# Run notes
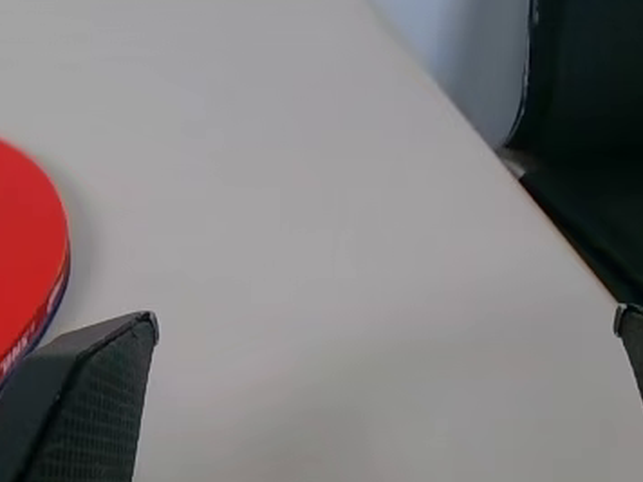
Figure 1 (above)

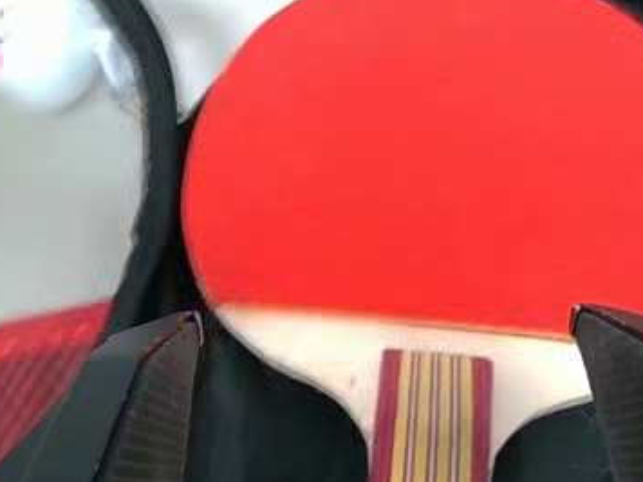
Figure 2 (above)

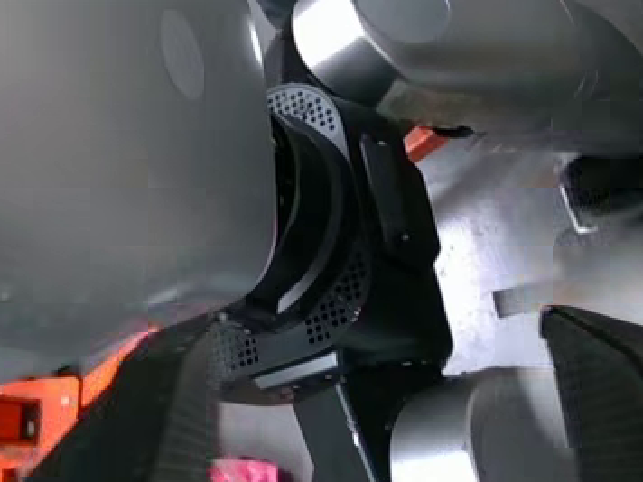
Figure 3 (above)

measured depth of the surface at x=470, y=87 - 396 mm
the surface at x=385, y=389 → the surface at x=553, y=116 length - 252 mm
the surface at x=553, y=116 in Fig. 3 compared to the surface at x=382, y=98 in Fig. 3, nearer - the surface at x=382, y=98 in Fig. 3
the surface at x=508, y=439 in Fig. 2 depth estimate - 155 mm
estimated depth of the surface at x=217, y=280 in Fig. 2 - 182 mm
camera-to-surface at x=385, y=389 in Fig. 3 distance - 308 mm
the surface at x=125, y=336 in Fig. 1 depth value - 91 mm
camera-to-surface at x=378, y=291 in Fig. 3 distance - 285 mm
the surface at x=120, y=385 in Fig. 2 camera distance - 73 mm
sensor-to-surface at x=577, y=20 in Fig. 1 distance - 771 mm
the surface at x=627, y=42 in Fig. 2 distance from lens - 214 mm
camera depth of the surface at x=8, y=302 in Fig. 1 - 223 mm
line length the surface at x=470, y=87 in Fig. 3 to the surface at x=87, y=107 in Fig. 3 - 307 mm
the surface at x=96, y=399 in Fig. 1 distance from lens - 79 mm
